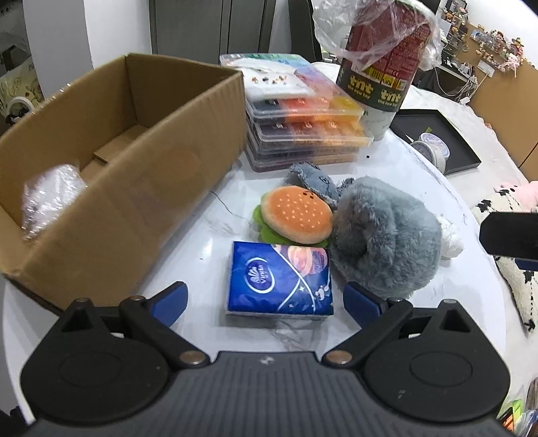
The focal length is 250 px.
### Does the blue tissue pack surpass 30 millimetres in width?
Yes

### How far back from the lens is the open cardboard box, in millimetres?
It's 100 millimetres away.

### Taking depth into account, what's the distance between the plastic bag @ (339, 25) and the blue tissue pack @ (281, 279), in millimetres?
Roughly 272 millimetres.

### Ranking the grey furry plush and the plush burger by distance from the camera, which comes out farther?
The plush burger.

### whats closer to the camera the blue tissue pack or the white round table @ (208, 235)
The blue tissue pack.

